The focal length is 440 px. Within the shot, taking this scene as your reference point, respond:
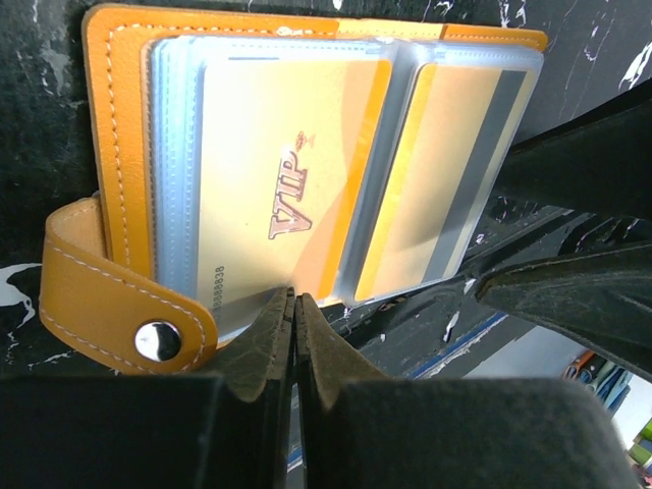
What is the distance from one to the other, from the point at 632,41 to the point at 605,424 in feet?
0.87

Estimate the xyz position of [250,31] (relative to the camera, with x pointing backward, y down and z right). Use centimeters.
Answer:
(-9.8, -4.8, -1.7)

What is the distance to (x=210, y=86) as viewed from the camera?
9.2 centimetres

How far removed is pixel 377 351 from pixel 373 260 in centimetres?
10.4

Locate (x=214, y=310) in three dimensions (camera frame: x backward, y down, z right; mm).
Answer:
(-125, 19, -32)

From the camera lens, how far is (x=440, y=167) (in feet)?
0.49

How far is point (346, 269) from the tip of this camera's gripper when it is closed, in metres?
0.02

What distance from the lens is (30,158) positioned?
8.5 centimetres

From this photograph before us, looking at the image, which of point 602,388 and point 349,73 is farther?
point 602,388

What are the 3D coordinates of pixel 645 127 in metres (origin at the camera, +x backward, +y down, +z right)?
(-0.160, -0.041, 0.112)

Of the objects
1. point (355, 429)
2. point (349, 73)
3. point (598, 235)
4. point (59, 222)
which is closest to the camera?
point (355, 429)

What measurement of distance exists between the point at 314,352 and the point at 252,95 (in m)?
0.06

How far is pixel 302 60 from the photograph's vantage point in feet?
0.33

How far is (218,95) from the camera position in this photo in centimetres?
9.4

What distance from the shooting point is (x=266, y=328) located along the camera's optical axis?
0.11 meters

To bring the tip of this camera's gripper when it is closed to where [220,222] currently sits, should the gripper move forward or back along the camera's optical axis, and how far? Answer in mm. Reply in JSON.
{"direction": "back", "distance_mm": 37}

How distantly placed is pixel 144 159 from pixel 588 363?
31.10 inches

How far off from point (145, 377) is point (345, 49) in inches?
3.81

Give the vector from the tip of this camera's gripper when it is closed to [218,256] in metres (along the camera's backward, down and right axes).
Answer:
(0.032, -0.016, -0.018)

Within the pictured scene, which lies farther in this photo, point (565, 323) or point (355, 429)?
point (565, 323)

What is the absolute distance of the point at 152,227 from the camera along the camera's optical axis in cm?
10.4

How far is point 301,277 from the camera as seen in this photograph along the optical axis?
5.68 inches

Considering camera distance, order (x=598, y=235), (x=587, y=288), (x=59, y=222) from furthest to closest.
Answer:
(x=598, y=235) > (x=587, y=288) > (x=59, y=222)

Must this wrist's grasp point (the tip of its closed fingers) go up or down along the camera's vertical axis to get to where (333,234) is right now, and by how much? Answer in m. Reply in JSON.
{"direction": "up", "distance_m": 0.022}

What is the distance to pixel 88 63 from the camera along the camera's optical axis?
0.08m

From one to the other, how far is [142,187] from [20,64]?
0.105ft

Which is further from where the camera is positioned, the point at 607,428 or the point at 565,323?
the point at 565,323
